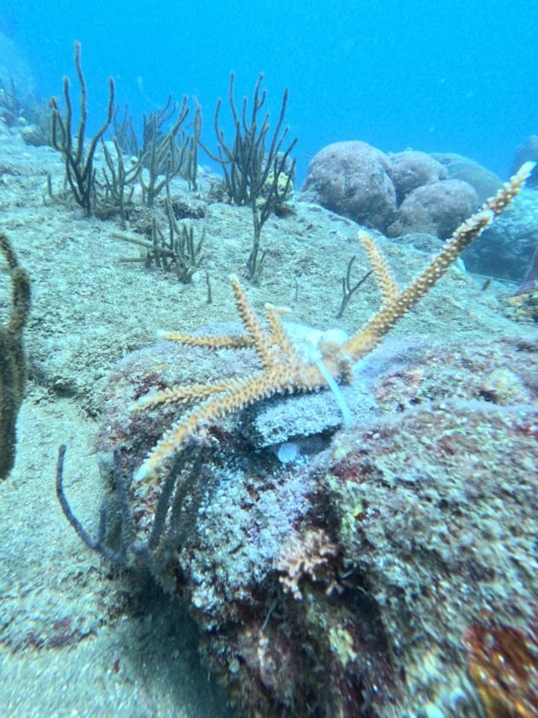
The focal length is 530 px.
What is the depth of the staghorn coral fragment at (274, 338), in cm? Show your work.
Edge pixels: (137, 480), (531, 163)
Physical span ≈ 28.4 cm
Span in the image = √((531 − 137)² + (480 − 163)²) = 506 px
Distance = focal length × physical span ÷ span in the image = 530 × 28.4 ÷ 506 = 29.7 cm
